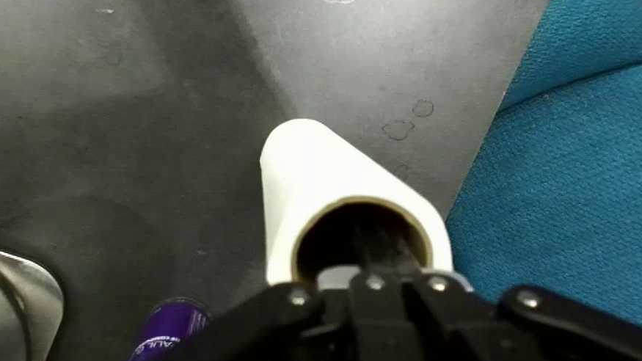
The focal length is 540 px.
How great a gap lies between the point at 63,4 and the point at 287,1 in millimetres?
138

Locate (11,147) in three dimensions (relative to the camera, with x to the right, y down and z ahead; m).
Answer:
(-0.202, -0.021, 0.338)

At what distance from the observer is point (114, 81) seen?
1.106 feet

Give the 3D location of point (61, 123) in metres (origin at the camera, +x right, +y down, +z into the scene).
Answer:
(-0.168, -0.037, 0.339)

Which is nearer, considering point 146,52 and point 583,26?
point 146,52

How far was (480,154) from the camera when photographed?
90.2cm

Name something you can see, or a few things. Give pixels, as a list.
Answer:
- purple bottle (170, 330)

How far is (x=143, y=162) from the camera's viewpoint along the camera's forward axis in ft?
1.146

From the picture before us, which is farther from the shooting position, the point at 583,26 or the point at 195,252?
the point at 583,26

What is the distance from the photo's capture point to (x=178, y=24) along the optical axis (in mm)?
334

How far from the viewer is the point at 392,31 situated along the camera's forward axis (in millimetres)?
348

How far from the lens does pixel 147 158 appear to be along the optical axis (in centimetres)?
34.9

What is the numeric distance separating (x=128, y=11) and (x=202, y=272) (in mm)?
178

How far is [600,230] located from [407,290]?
917 mm

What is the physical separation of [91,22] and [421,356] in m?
0.311

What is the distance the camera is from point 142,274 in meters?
0.365

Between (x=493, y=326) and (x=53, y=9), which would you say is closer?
(x=493, y=326)

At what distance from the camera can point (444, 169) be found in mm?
370
